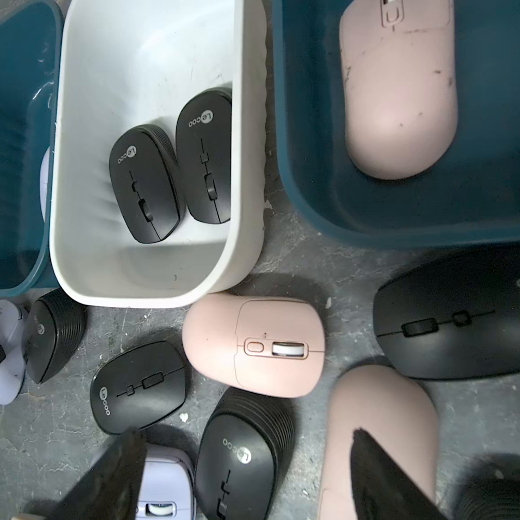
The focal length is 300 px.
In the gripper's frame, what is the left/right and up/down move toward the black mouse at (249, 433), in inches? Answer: left 0.1, down 3.2
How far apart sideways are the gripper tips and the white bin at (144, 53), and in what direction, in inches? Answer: left 4.0
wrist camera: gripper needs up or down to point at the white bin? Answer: up
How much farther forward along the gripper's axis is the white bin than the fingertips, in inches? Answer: 10.7
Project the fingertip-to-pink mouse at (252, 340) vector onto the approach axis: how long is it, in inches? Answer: 3.4
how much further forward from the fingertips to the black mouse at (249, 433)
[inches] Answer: 2.5
